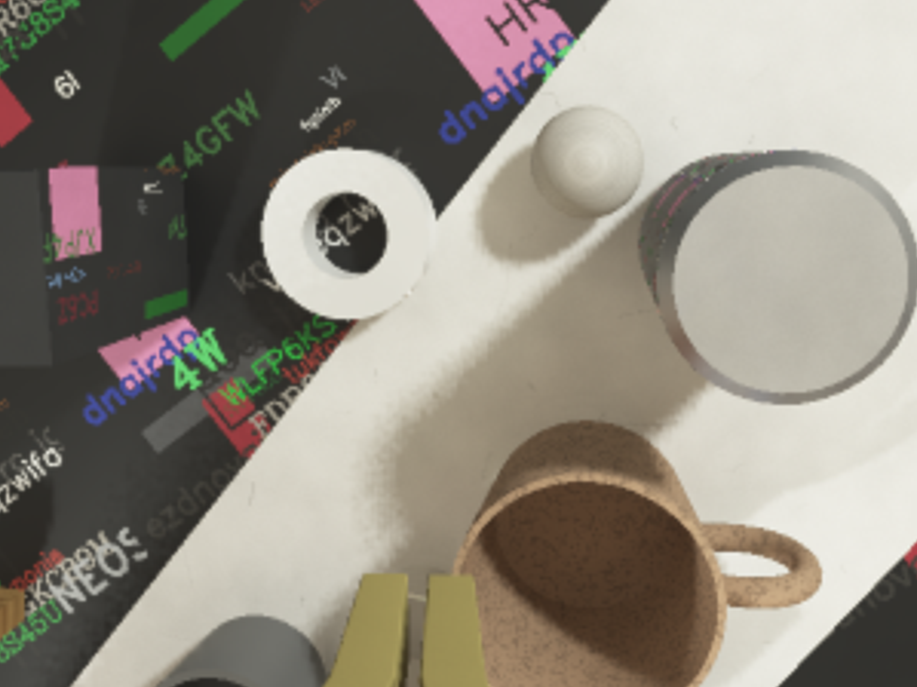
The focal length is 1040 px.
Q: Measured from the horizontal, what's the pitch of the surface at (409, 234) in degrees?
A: About 1 deg
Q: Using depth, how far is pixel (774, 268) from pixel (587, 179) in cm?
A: About 9.8 centimeters
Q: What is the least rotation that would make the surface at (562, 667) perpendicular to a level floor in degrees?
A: About 3 deg
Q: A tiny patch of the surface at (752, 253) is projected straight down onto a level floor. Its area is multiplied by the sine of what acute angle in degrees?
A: About 90 deg
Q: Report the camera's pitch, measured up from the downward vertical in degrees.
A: About 12 deg
